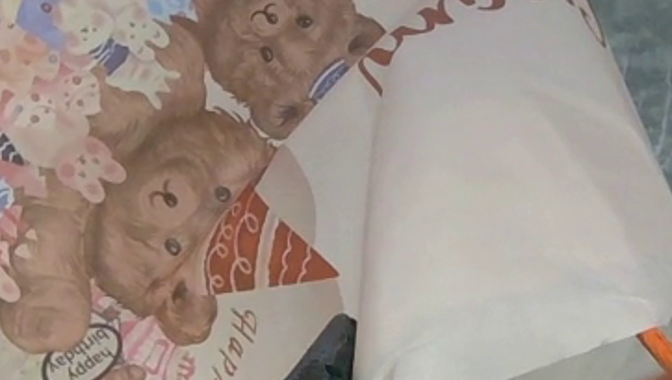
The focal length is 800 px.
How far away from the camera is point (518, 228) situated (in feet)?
0.44

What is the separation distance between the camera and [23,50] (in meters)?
0.26

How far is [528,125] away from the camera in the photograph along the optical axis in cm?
15.3

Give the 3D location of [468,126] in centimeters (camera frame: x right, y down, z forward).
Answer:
(2.6, -1.2, 15.3)

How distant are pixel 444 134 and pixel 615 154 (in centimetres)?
3.3

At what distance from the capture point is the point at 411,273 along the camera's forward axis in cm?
13.0

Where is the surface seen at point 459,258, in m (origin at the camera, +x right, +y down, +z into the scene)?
(0.020, 0.011, 0.129)

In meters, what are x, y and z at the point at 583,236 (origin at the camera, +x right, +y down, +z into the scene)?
(0.043, 0.008, 0.135)

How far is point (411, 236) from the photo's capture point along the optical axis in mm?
135

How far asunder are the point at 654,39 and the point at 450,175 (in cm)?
27.2

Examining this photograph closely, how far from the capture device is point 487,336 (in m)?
0.12

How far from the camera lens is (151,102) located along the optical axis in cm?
25.5

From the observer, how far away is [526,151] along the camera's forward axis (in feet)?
0.49

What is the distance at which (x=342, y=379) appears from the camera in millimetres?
115
